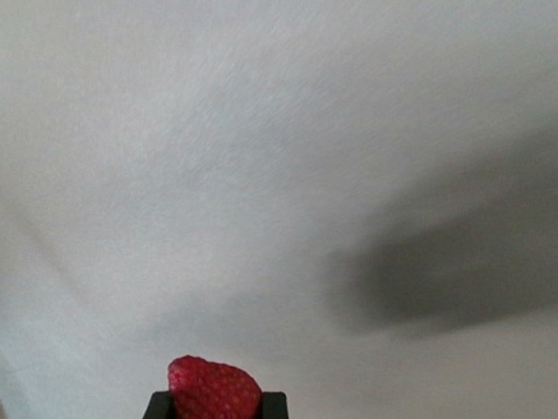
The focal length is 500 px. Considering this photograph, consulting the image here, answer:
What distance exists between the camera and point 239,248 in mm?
206

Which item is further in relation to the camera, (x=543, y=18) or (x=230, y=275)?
(x=230, y=275)

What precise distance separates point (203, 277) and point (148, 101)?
0.262ft

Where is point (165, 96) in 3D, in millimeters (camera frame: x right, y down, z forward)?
(-44, -43, 190)

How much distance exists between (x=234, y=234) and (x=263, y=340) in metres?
0.05

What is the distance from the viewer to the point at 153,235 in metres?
0.22

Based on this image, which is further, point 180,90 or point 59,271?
point 59,271

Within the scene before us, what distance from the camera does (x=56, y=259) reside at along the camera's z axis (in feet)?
0.85

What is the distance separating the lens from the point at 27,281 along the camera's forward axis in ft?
0.91

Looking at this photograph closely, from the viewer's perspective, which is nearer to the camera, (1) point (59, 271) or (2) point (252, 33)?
(2) point (252, 33)

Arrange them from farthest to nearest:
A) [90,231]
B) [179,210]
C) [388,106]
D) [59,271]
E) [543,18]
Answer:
[59,271] > [90,231] > [179,210] > [388,106] > [543,18]

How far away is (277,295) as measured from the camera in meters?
0.21

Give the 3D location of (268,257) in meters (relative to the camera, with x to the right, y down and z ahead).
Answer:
(-0.004, 0.020, 0.202)

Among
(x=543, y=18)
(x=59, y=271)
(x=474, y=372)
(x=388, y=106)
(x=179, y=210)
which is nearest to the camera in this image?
(x=543, y=18)

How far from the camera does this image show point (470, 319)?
17.8 cm

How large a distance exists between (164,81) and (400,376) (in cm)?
14.9

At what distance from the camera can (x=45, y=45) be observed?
0.20 metres

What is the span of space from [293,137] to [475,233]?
0.227 ft

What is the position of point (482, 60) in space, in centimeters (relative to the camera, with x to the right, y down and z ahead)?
(5.7, -4.2, 14.5)

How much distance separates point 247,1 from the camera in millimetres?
164

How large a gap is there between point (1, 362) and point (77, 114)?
8.64 inches

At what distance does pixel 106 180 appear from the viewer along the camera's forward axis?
0.725ft

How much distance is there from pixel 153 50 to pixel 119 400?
21.1 centimetres
